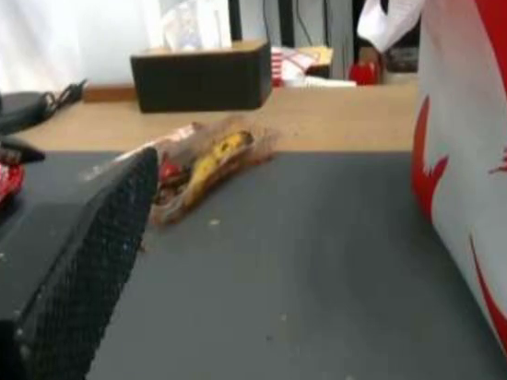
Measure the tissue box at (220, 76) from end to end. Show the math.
Real size ≈ 23.7 cm
Endpoints: (133, 80), (270, 74)
Size in the image = √((270 − 133)² + (80 − 74)²) = 137 px
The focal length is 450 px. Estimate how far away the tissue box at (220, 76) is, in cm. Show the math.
Depth = focal length × real size ÷ size in the image = 450 × 23.7 ÷ 137 = 77.8 cm
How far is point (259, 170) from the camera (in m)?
0.565
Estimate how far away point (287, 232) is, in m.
0.451
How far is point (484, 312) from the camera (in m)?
0.310
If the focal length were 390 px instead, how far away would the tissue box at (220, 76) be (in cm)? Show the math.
Depth = focal length × real size ÷ size in the image = 390 × 23.7 ÷ 137 = 67.5 cm
